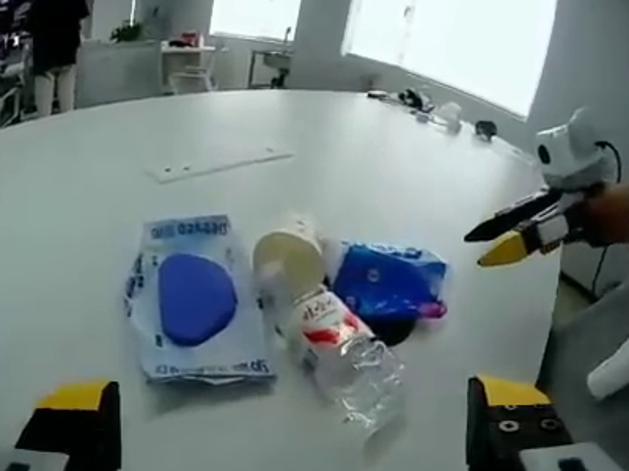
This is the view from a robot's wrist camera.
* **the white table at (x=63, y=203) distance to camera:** 382mm.
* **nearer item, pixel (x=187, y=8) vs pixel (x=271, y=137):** Pixel (x=271, y=137).
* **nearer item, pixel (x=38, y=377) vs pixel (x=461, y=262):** Pixel (x=38, y=377).
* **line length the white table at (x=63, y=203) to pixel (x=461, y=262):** 599mm.
